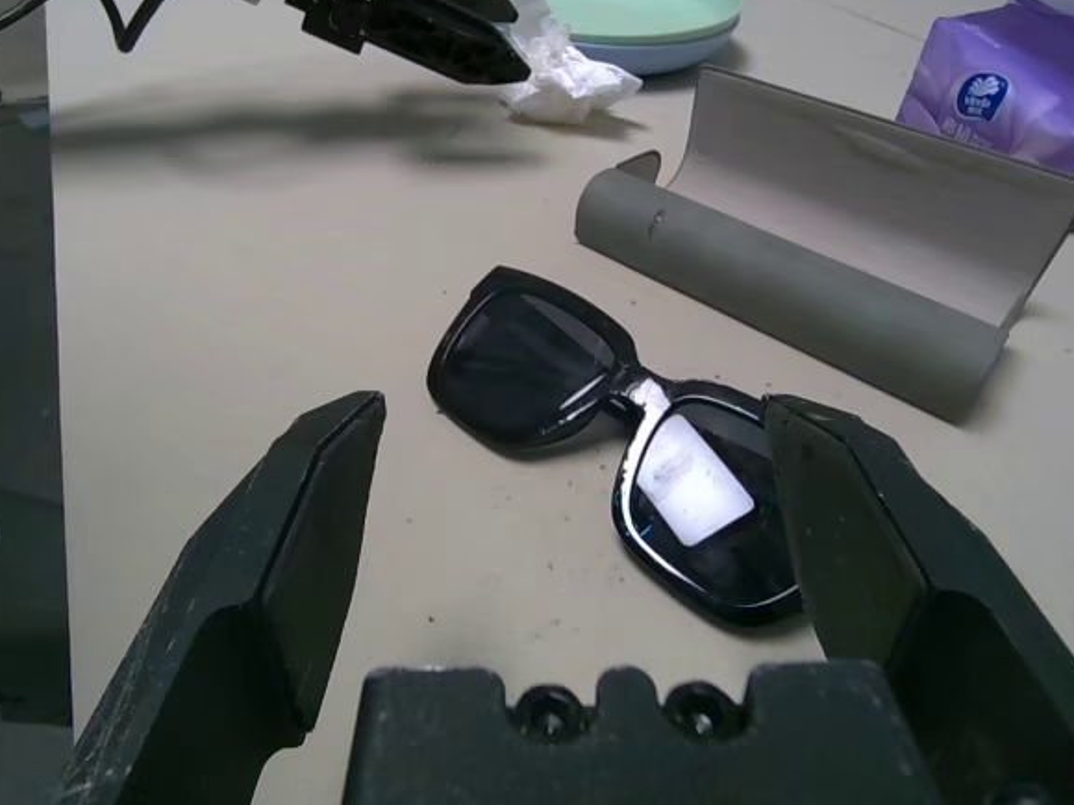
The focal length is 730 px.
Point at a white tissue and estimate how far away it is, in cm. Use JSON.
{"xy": [569, 84], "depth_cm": 36.4}
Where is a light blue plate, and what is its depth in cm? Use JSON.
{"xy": [650, 60], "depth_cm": 41.2}
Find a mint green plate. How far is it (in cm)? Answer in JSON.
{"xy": [619, 0], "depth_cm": 52.2}
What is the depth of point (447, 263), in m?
0.27
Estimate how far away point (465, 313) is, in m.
0.23
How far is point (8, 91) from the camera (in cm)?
225.8
